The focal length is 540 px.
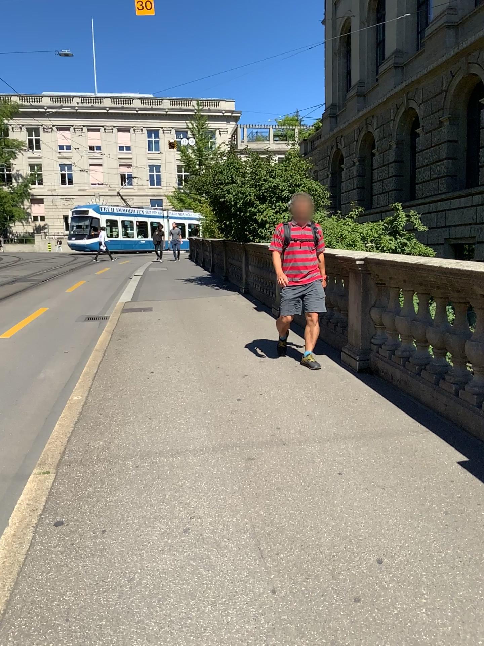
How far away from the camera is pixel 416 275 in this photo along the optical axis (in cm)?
398

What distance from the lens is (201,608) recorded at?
1977 mm

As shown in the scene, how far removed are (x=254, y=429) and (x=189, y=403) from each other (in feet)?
2.35

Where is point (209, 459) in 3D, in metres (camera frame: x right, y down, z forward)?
(-0.20, 0.83, 3.22)

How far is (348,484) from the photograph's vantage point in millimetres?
2828

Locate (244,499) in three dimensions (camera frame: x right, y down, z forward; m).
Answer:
(0.01, 0.91, 2.73)

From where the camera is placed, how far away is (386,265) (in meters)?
4.28

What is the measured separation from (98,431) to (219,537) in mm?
1521

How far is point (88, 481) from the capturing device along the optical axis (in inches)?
116

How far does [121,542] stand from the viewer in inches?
93.8

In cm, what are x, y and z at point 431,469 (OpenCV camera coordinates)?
(103, 81, 295)

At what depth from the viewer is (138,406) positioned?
409 centimetres

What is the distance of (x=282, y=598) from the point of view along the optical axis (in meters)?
2.00

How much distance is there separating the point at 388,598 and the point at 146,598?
35.5 inches

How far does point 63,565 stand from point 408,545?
1.46 m

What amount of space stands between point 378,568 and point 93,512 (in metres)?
1.37

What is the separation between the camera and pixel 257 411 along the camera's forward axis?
13.1ft
